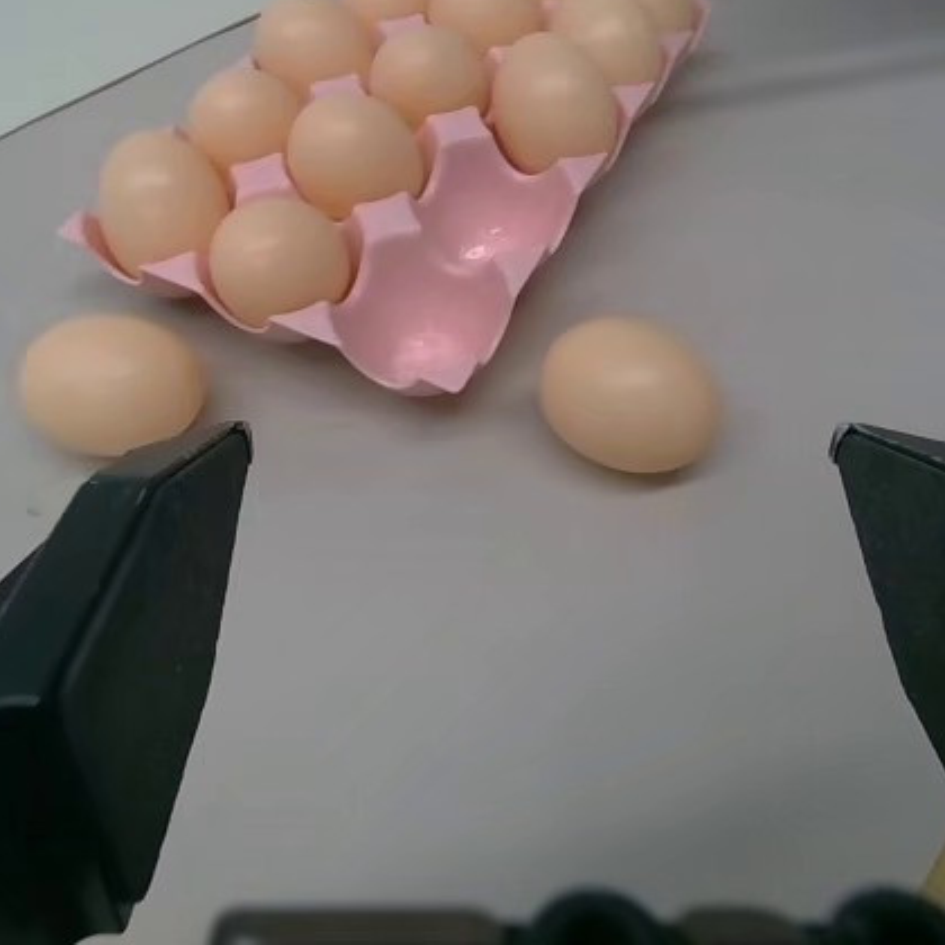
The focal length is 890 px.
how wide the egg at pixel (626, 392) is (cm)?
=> About 4.2 centimetres.
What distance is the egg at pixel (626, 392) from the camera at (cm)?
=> Around 20.7 centimetres.
